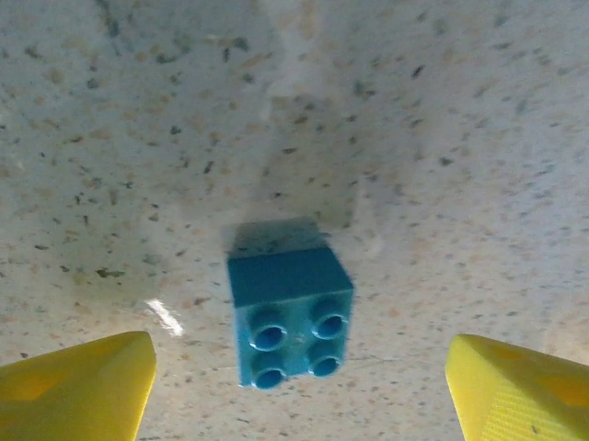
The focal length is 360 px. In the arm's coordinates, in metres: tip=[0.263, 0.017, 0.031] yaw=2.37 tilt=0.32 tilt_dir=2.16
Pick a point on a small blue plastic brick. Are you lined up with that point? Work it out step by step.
Small blue plastic brick: pixel (293, 296)
Spot straight below the gripper: (297, 345)
Offset right in the image: about 0.000 m
Offset up in the image: about 0.016 m
Image right, in the arm's axes = (cos(yaw), sin(yaw)) = (cos(2.37), sin(2.37)) = (-0.717, 0.697)
Image up, in the arm's axes = (-sin(yaw), cos(yaw)) = (-0.697, -0.717)
Move = offset right * image right + offset up * image up = 0.000 * (-0.717, 0.697) + 0.016 * (-0.697, -0.717) = (-0.011, -0.011) m
Target = tip + move = (0.263, 0.017) + (-0.011, -0.011) = (0.252, 0.006) m
Length of the move = sqrt((-0.011)^2 + (-0.011)^2) = 0.016 m
Lined up (within 0.02 m)? 0.016 < 0.02, so yes
